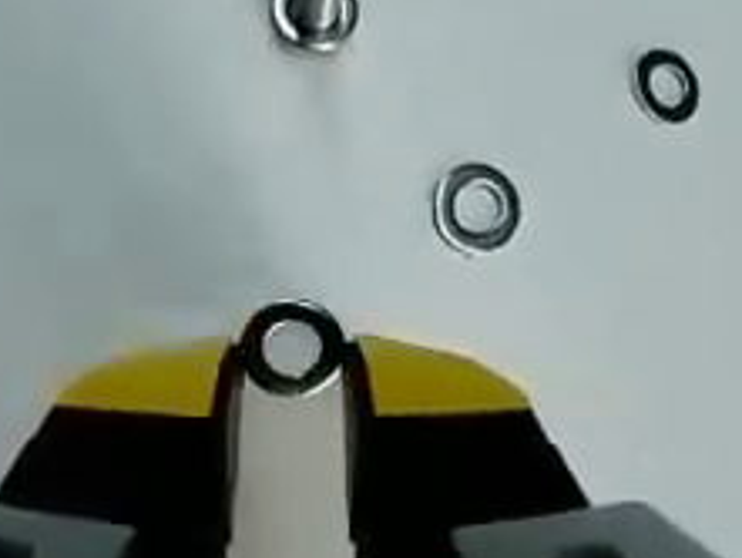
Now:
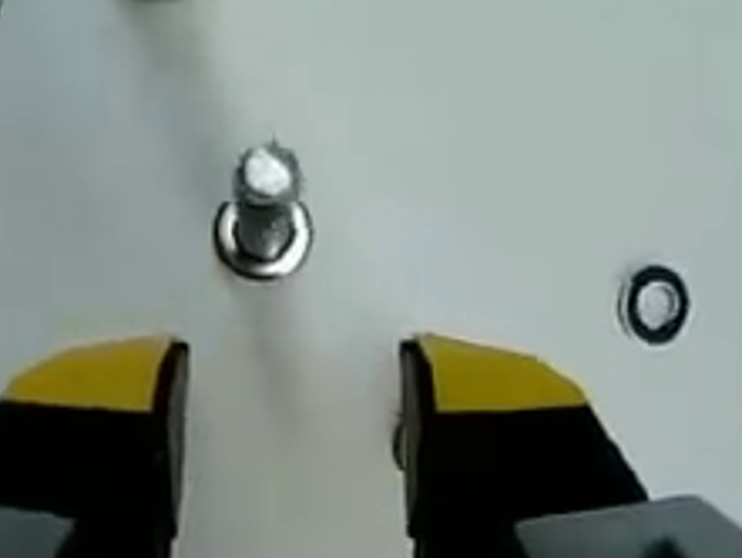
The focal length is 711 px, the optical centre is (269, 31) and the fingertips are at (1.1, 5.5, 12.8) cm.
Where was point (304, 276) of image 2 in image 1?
[356, 52]
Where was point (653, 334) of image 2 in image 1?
[666, 112]
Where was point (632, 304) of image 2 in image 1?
[645, 82]
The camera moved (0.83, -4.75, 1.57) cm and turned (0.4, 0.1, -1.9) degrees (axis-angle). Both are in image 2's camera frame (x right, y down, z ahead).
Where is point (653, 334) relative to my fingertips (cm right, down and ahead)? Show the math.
In image 1: (666, 112)
Lens distortion: too large to triangulate
Depth by eye ≈ 13.8 cm
Right of the camera ≈ 9.0 cm
Down from the camera ≈ 7.1 cm
From the fingertips = (right, down, depth) - fingertips = (9.0, 7.1, 13.8) - (1.1, 5.5, 12.8) = (7.9, 1.6, 1.0) cm
If I closed now, would that point be between the fingertips? no
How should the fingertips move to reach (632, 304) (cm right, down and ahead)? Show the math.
In image 1: (645, 82)
Lens distortion: too large to triangulate
Depth by eye ≈ 14.1 cm
Right of the camera ≈ 8.4 cm
Down from the camera ≈ 6.3 cm
From the fingertips = (right, down, depth) - fingertips = (8.4, 6.3, 14.1) - (1.1, 5.5, 12.8) = (7.3, 0.8, 1.3) cm
If I closed now, would that point be between the fingertips? no
